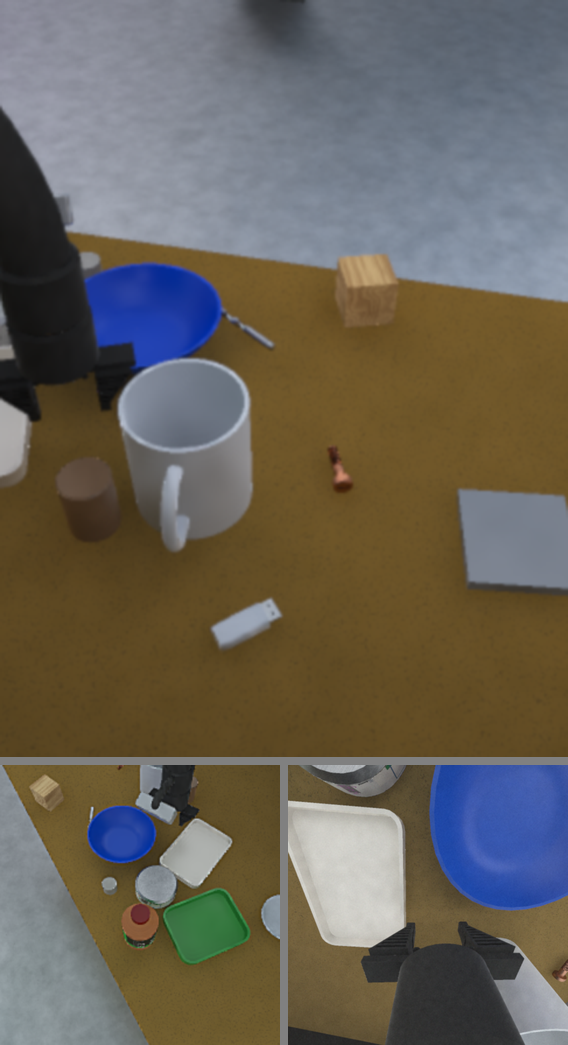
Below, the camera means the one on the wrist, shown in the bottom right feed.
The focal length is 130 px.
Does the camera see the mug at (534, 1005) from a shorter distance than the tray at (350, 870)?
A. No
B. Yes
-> B.
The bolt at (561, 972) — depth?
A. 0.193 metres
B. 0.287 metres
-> A.
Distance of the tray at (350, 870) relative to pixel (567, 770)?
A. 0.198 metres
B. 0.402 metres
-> A.
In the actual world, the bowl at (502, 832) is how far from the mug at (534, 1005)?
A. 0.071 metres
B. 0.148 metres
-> B.
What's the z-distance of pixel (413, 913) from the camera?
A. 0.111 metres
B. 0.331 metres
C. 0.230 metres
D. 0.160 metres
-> D.
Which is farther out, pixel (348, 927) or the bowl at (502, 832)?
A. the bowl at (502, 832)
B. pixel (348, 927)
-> B.
